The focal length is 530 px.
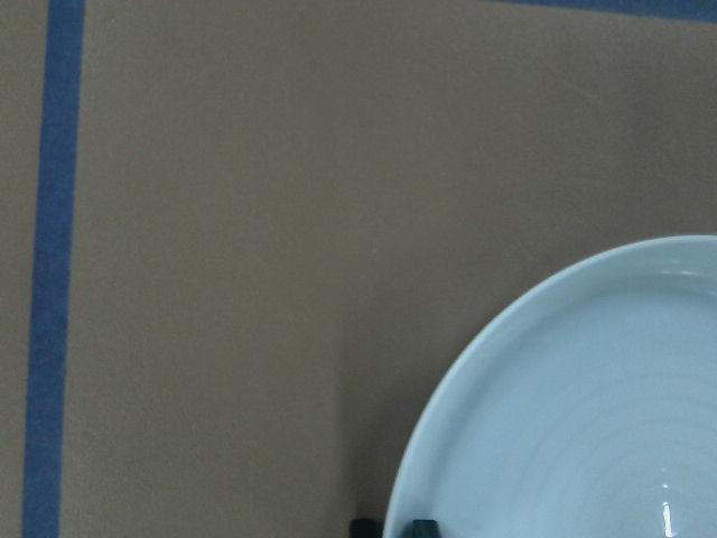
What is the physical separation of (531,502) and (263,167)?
127 mm

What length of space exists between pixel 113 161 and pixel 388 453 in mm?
119

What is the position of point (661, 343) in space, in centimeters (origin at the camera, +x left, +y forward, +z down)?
(-9.1, 15.8, 1.9)

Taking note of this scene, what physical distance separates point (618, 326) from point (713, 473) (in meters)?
0.056

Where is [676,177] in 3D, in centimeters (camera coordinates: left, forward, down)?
(-10.4, 17.3, -3.3)

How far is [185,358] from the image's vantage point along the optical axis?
0.154 metres

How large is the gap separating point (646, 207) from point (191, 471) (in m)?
0.164

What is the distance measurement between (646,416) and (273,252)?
12.3cm

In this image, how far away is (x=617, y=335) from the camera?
6.17 inches

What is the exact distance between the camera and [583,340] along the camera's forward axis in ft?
0.511

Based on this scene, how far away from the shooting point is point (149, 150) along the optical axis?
15.5cm

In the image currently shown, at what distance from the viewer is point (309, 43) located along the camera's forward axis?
6.31 inches

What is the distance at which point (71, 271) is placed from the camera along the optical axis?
0.151 metres

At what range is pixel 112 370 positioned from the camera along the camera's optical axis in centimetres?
15.2

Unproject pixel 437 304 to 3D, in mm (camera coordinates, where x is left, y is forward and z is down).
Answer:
(-25, 163, 8)

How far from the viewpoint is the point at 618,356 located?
0.516 feet

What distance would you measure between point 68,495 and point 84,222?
0.257 feet

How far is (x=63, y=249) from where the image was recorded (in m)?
0.151
